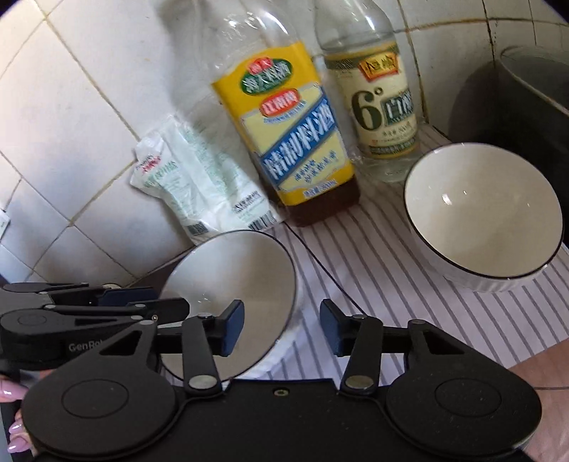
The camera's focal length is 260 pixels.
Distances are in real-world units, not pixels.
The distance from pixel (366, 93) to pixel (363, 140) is 5 cm.
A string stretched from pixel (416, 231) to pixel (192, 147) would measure 20 cm.
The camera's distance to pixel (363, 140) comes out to 22 cm.
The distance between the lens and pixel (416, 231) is 14 cm.
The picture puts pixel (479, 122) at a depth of 27 cm.
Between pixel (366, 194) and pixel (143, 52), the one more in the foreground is pixel (143, 52).
